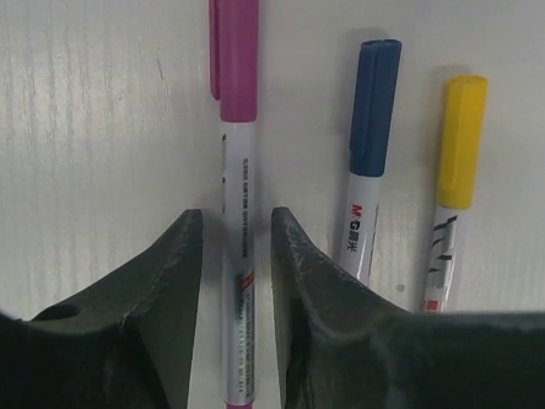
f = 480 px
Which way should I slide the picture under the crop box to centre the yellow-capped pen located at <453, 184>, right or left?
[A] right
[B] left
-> B
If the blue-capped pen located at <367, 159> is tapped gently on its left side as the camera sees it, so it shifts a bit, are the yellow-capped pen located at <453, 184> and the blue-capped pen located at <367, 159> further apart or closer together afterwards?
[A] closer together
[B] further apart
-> A
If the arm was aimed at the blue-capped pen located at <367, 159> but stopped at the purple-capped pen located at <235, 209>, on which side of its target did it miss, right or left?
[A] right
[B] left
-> B
